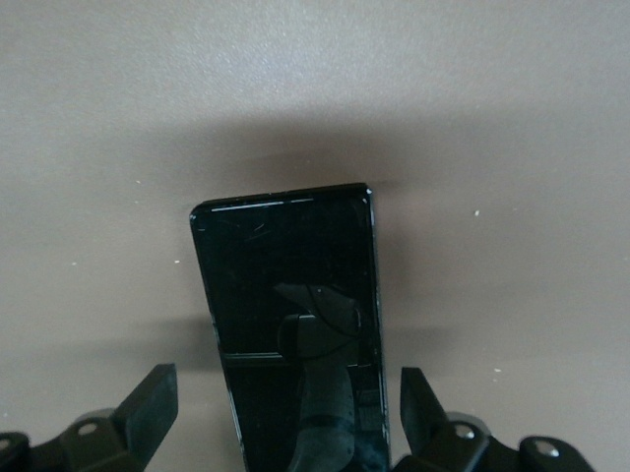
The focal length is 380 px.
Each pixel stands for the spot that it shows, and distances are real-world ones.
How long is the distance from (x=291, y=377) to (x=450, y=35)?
14.5 cm

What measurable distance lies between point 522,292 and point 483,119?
0.08m

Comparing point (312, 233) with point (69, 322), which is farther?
point (69, 322)

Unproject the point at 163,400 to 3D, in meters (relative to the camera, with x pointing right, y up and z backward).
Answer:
(-0.056, -0.059, -0.138)

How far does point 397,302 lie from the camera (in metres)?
0.17

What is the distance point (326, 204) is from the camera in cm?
14.0

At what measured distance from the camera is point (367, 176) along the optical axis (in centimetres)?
15.1

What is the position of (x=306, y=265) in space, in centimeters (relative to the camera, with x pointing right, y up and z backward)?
(-0.4, -1.1, -14.6)

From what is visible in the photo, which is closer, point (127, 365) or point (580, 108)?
point (580, 108)

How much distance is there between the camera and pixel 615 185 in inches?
5.95

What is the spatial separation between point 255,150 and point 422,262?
8.3cm

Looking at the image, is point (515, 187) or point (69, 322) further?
point (69, 322)

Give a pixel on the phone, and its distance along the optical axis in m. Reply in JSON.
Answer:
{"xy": [291, 333], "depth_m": 0.154}

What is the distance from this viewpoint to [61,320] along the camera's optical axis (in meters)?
0.17

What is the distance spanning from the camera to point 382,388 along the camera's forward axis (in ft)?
0.53

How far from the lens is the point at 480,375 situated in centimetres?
18.0

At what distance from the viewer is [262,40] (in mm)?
135

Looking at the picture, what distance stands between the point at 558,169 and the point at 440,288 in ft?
0.22
